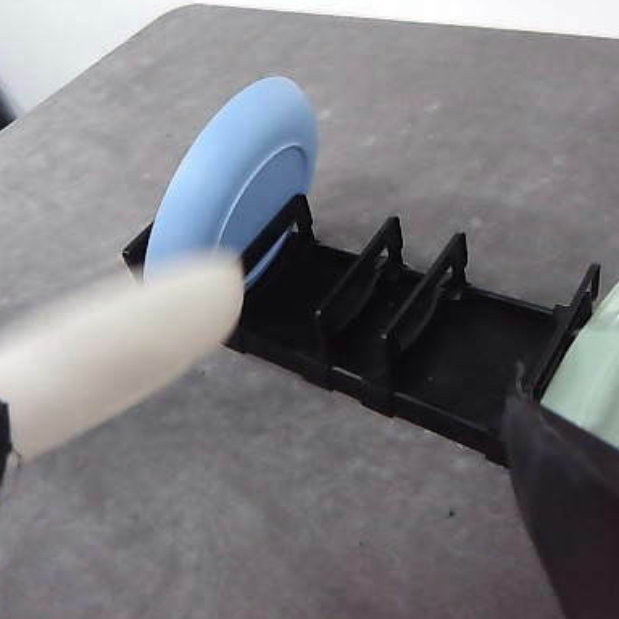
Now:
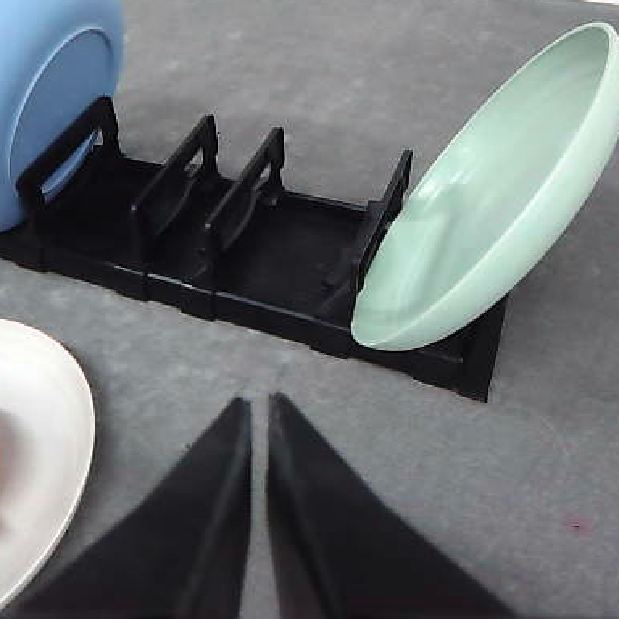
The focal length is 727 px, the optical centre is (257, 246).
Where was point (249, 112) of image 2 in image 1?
[441, 192]
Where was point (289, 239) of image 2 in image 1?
[471, 337]
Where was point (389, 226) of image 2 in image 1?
[575, 335]
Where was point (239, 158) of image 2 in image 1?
[428, 244]
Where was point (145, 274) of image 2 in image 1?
[329, 368]
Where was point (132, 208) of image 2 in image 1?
[317, 312]
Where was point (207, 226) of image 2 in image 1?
[383, 337]
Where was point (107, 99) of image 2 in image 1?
[301, 196]
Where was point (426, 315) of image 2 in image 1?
hidden
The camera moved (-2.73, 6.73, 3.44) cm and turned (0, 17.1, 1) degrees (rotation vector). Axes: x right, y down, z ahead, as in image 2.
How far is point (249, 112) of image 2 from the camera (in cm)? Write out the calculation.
Same point in image 1: (441, 192)
Lens distortion: small
With the camera's turn undone = (441, 192) rotated by (0, -17.1, -1) degrees = (219, 192)
Shift in y = 192 - 112 = 80 px
Pixels from centre = 192 - 246 = -54 px
Depth = (focal length × move down - pixels from centre × move ahead) / shift = (727 × 6.73 - (-54) × 3.44) / 80 = (4892.71 - (-185.76)) / 80 = 5078.47 / 80 = 63.5 cm
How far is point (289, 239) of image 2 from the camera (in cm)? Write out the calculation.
Same point in image 1: (471, 337)
Lens distortion: small
With the camera's turn undone = (471, 337) rotated by (0, -17.1, -1) degrees = (250, 332)
Shift in y = 332 - 239 = 93 px
Pixels from centre = 332 - 246 = 86 px
Depth = (focal length × move down - pixels from centre × move ahead) / shift = (727 × 6.73 - 86 × 3.44) / 93 = (4892.71 - 295.84) / 93 = 4596.87 / 93 = 49.4 cm
